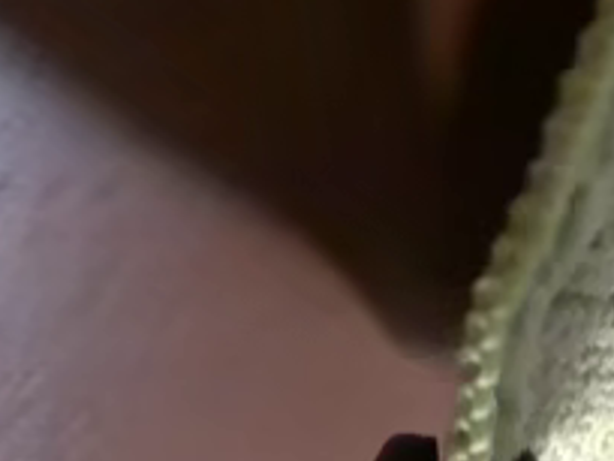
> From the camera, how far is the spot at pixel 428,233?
87 mm
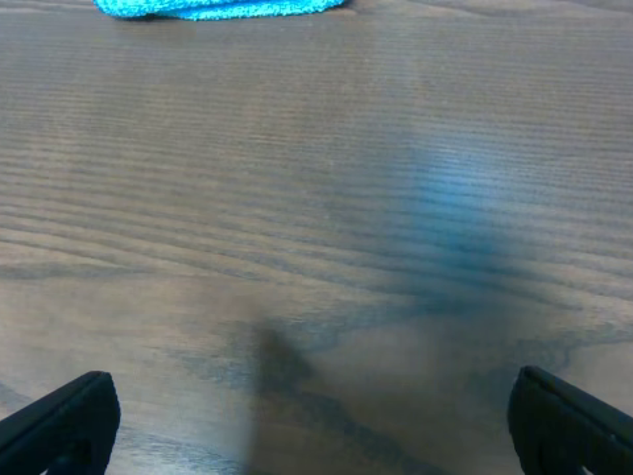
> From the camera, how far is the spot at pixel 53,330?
188 mm
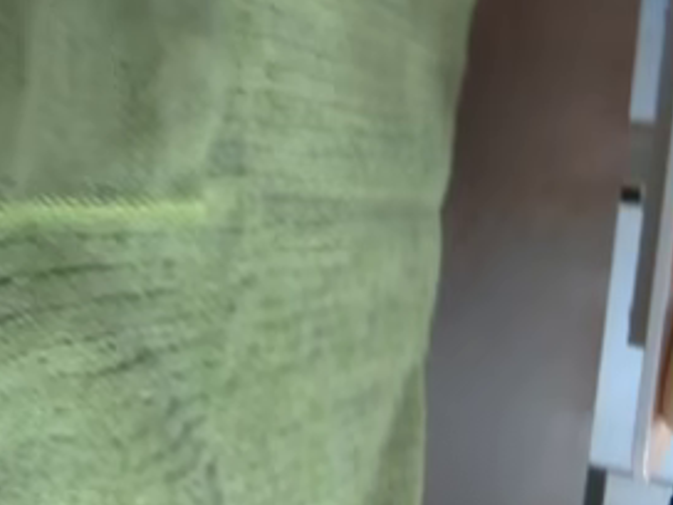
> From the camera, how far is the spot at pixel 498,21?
385 mm
